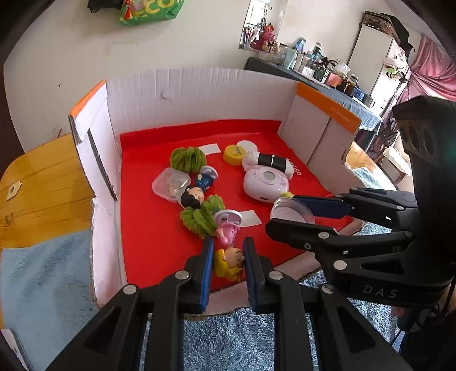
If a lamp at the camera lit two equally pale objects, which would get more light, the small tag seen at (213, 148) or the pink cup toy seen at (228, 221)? the pink cup toy
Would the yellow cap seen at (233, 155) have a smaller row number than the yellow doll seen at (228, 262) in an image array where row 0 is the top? yes
